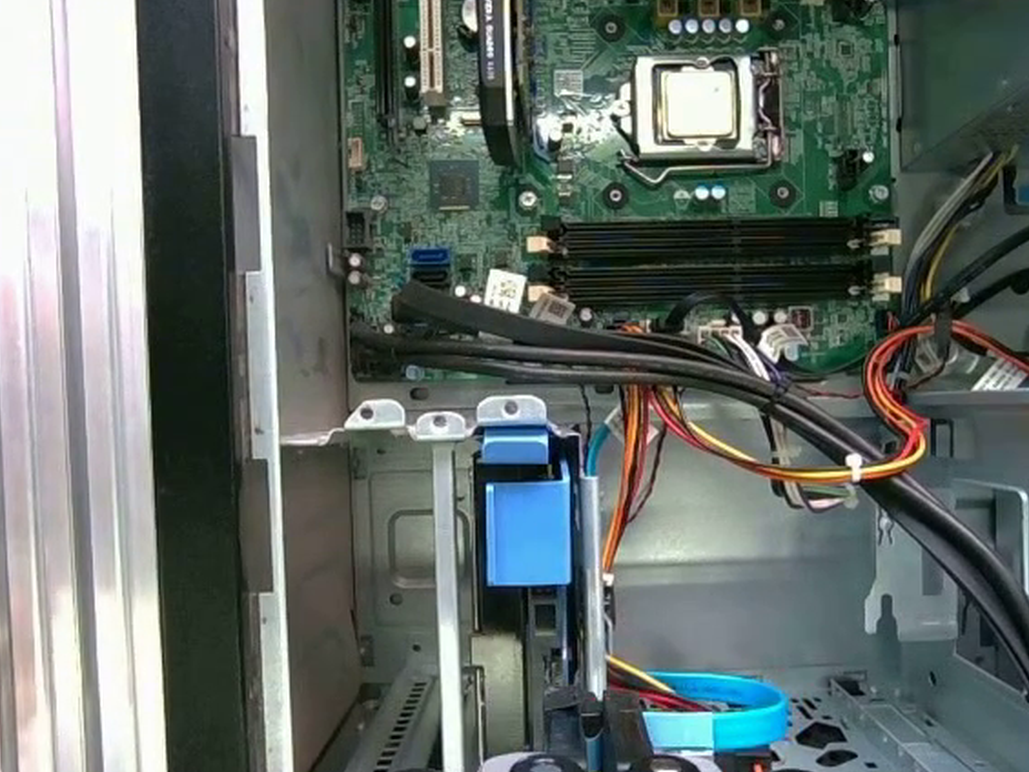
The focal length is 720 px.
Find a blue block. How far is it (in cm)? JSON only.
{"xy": [529, 519], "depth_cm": 18.1}
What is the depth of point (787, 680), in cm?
34.1
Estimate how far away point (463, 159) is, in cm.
31.8
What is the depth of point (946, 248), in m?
0.33
